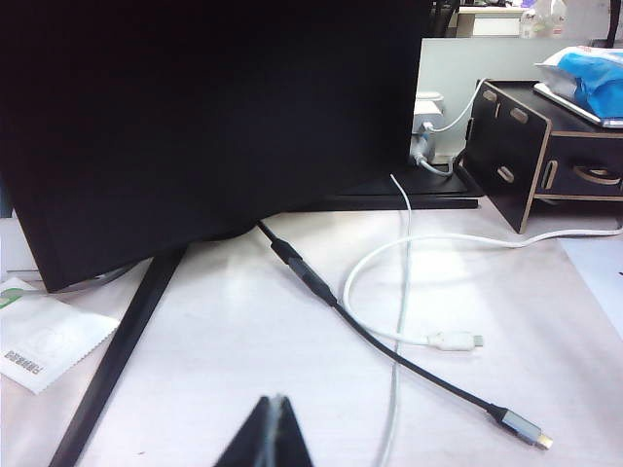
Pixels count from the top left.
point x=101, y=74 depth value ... 263 millimetres
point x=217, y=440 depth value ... 258 millimetres
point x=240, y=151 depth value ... 350 millimetres
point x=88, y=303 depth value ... 364 millimetres
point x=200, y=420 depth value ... 269 millimetres
